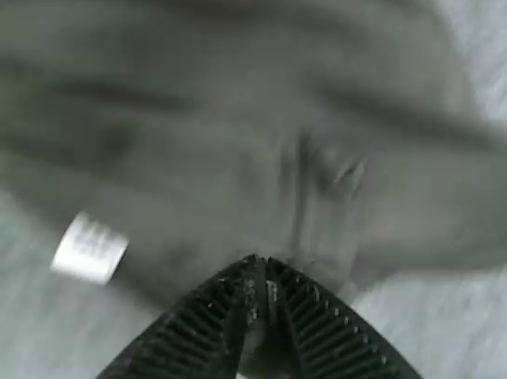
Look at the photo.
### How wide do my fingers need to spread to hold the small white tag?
About 2.3cm, judging by the image.

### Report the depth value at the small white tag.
Looks like 16.1cm.

